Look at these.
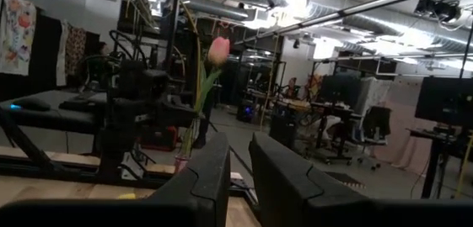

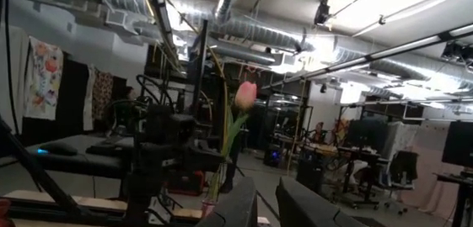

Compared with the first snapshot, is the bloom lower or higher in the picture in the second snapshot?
Lower
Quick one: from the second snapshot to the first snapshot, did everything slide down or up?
Up
